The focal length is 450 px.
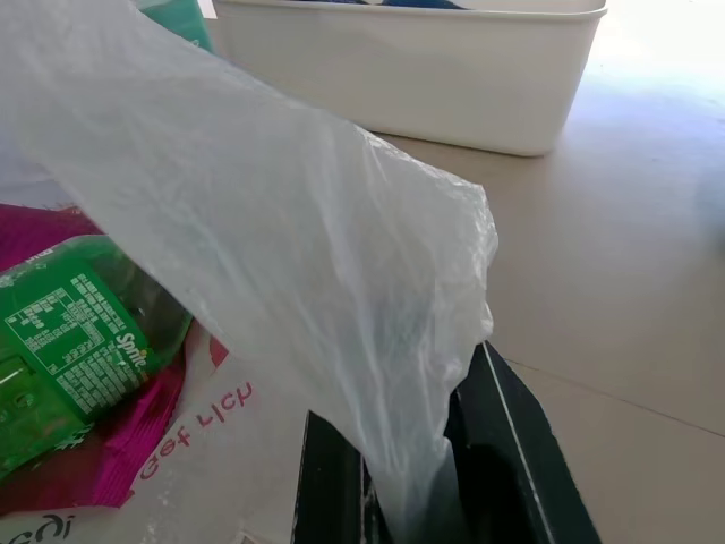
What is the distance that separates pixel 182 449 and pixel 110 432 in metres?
0.03

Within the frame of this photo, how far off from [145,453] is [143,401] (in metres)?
0.02

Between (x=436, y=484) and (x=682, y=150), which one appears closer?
(x=436, y=484)

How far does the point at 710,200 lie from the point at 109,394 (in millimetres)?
291

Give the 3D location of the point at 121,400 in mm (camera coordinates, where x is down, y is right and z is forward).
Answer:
(44, -80, 152)

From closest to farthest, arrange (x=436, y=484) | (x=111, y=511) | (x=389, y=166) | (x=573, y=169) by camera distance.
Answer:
(x=436, y=484) → (x=389, y=166) → (x=111, y=511) → (x=573, y=169)

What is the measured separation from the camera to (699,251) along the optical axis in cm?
20.4

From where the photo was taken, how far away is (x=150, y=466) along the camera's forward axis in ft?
0.45

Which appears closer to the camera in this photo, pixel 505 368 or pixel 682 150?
pixel 505 368

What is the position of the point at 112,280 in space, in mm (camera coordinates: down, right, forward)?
(3, -79, 143)

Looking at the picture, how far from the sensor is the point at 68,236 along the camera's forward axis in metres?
0.17

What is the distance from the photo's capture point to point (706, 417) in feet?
0.47

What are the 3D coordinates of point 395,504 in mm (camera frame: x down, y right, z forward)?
(32, 5, 60)

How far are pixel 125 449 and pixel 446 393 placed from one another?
4.82 inches

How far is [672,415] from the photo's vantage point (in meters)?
0.14

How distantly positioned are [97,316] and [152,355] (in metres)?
0.02

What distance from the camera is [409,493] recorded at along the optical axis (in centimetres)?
6.1

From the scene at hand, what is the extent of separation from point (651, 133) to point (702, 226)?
100 millimetres

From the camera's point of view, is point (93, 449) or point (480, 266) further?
point (93, 449)

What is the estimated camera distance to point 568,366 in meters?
0.16

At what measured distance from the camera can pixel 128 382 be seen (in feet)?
0.48

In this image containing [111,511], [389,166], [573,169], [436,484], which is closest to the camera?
[436,484]

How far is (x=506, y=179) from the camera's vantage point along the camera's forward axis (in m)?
0.26
